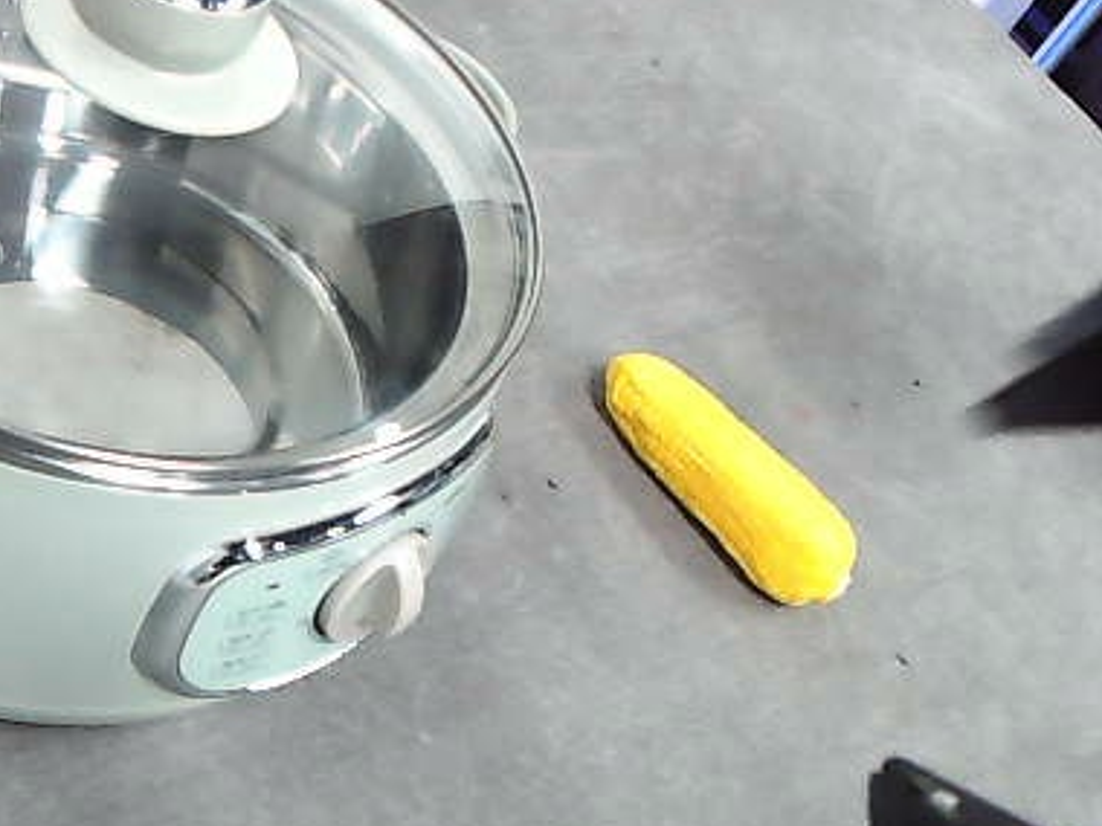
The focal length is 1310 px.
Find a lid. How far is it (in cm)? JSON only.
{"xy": [102, 186], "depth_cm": 45.9}
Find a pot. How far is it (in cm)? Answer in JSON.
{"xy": [76, 253], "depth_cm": 47.7}
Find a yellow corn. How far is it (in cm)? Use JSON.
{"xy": [761, 505], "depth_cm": 53.0}
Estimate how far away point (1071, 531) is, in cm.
65.1
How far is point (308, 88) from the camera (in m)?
0.446
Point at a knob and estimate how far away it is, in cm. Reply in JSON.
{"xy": [372, 601], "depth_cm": 36.5}
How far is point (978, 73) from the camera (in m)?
0.918
